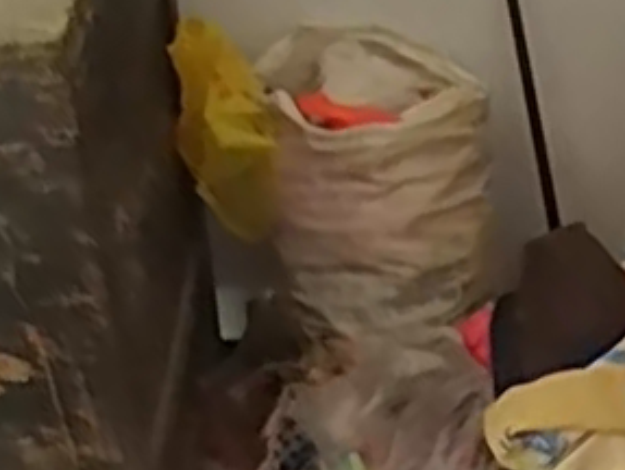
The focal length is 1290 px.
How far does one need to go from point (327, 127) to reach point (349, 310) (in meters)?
0.27

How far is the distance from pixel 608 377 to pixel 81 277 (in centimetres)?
56.7

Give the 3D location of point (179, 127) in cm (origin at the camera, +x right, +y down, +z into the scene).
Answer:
(-17.4, -14.1, 170.4)

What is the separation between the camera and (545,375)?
4.602 feet

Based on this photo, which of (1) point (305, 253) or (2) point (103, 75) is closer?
(2) point (103, 75)

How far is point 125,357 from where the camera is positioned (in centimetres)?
146.9

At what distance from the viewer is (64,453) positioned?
145.8 centimetres

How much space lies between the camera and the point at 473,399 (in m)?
1.53

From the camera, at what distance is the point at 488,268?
1.82 m

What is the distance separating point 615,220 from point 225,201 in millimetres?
795

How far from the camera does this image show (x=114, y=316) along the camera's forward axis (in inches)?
54.58

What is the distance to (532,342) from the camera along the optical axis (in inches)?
56.68

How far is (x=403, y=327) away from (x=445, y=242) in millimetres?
127

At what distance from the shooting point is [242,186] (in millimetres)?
1674

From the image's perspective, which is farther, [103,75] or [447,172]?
[447,172]

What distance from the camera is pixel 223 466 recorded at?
192.3 centimetres

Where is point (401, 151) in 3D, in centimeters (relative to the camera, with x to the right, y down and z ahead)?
(11.4, -10.6, 166.0)

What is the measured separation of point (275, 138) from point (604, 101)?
720 millimetres

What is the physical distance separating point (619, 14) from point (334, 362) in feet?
2.43

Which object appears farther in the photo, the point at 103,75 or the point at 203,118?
the point at 203,118

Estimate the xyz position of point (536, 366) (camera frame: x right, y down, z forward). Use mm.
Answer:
(249, 146, 1432)
